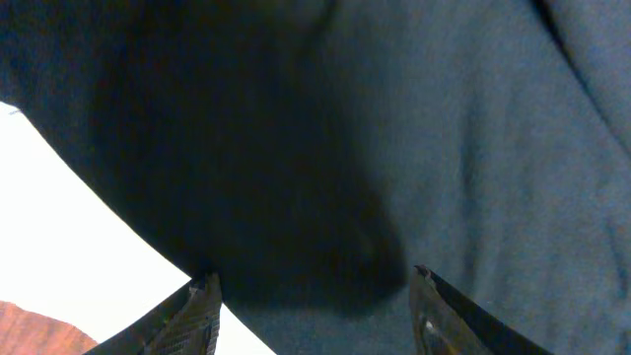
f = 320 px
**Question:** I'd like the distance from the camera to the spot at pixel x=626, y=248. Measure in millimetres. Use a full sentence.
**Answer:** The spot at pixel x=626, y=248 is at a depth of 150 millimetres.

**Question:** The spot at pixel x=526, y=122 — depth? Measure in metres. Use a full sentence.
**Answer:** Relative to the camera, the spot at pixel x=526, y=122 sits at a depth of 0.140 metres.

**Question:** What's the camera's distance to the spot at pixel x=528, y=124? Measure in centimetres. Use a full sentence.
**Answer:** Measured from the camera, the spot at pixel x=528, y=124 is 14.0 centimetres away.

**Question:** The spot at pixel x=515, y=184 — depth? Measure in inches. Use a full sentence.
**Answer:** The spot at pixel x=515, y=184 lies at roughly 5.6 inches from the camera.

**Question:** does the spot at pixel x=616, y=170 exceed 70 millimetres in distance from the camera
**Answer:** Yep

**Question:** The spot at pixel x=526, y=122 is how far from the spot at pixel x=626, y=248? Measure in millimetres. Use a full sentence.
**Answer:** The real-world distance between the spot at pixel x=626, y=248 and the spot at pixel x=526, y=122 is approximately 79 millimetres.

